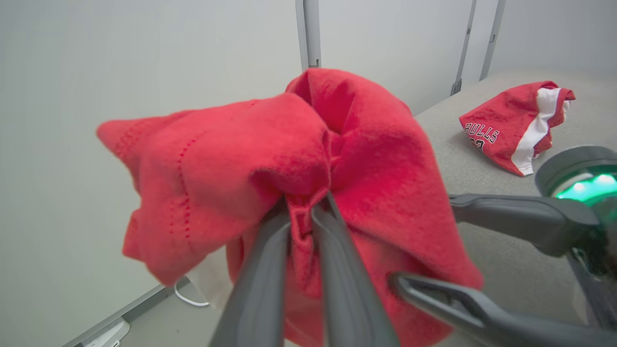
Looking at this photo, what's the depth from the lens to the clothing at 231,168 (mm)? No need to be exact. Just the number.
69

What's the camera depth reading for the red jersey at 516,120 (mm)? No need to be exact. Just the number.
390

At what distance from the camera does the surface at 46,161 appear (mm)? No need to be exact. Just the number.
376

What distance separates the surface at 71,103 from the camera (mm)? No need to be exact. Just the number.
375

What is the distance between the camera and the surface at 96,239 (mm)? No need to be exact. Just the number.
470

